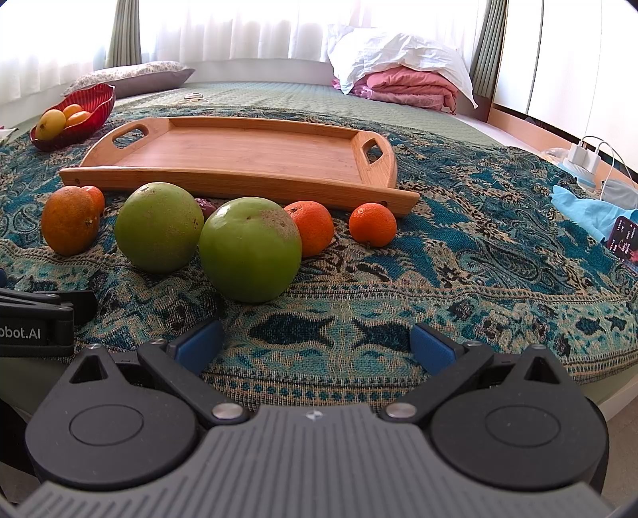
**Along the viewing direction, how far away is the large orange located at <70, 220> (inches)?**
6.1 inches

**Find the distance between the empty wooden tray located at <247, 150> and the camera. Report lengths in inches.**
13.9 inches

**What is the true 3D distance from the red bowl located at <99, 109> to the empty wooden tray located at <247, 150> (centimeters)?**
36.9 centimeters

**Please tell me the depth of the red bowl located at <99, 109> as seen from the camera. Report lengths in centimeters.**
41.3 centimeters

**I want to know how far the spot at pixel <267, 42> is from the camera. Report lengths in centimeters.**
137.8 centimeters

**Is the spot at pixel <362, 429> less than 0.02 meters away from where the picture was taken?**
no

